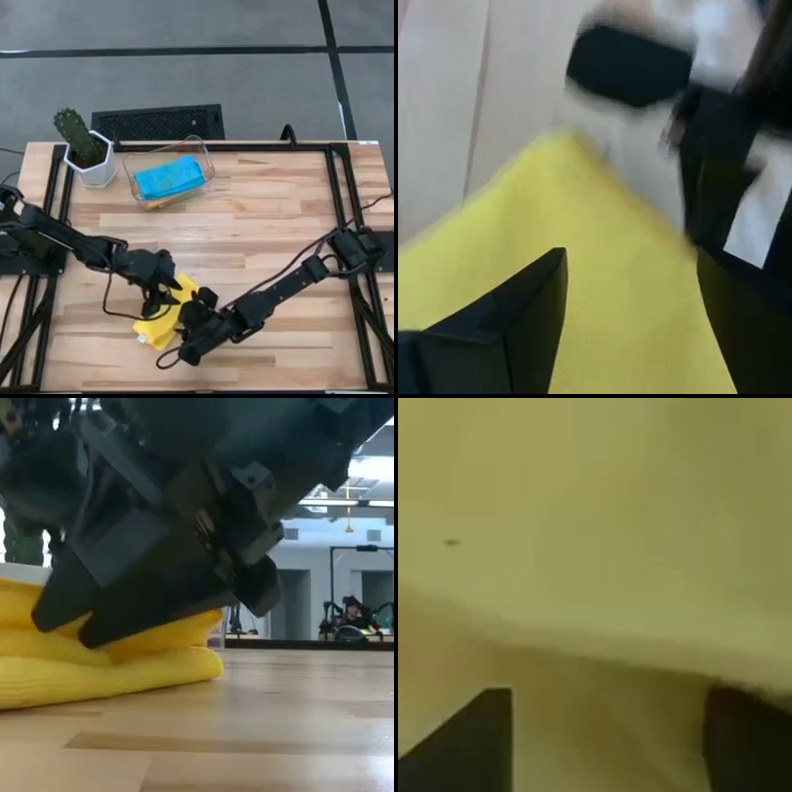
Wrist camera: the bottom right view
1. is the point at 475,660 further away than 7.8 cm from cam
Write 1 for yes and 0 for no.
1
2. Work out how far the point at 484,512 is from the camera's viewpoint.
Estimated at 14.0 cm.
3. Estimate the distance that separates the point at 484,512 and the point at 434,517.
Straight line: 1.0 cm.
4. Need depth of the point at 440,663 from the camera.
Estimated at 14.3 cm.
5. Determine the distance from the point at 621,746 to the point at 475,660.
Just about 3.2 cm.
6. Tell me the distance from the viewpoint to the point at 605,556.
Depth: 13.3 cm.
